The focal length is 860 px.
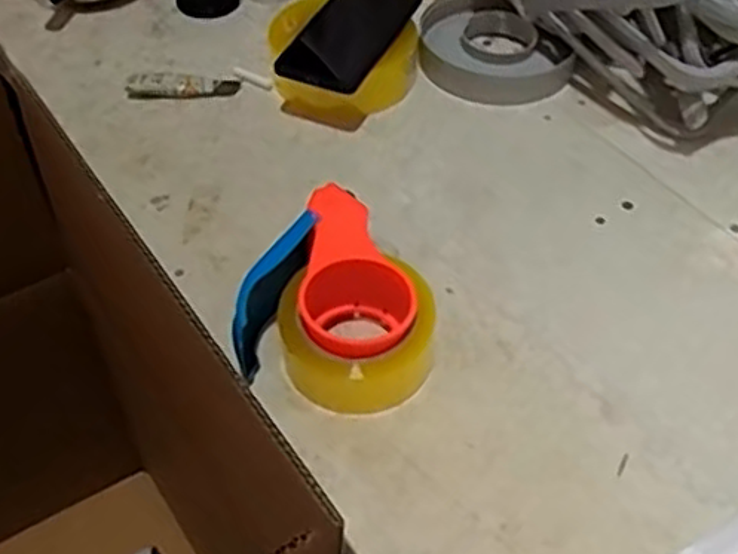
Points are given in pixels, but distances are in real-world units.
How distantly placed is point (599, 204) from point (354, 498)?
33.7cm

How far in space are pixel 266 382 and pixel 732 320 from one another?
350 millimetres

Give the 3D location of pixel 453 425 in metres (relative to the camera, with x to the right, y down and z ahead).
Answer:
(0.057, 0.101, 0.586)

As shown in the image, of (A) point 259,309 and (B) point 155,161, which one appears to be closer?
(A) point 259,309

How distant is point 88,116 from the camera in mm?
816

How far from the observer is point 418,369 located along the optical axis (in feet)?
1.920

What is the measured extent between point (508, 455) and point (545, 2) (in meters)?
0.454

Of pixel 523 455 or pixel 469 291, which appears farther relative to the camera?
pixel 469 291

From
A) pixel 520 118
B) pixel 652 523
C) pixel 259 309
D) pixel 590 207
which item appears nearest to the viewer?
pixel 652 523

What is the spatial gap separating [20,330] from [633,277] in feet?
2.055

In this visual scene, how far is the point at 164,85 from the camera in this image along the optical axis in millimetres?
805

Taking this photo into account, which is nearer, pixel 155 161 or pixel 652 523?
pixel 652 523

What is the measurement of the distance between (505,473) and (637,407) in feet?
0.360

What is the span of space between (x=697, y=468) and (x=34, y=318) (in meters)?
0.672

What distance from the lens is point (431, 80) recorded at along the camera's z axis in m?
0.823

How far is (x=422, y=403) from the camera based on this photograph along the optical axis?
1.958 ft

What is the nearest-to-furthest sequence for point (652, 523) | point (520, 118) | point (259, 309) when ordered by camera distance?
point (652, 523) < point (259, 309) < point (520, 118)

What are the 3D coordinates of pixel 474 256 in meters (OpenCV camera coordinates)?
(0.084, -0.017, 0.687)

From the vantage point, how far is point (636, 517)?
1.769 feet

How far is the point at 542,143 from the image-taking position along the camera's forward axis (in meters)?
0.778

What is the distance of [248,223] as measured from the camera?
706 millimetres

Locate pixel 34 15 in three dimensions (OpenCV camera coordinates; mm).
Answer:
(-355, -278, 919)

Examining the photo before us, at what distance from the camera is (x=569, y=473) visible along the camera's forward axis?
55.9 cm
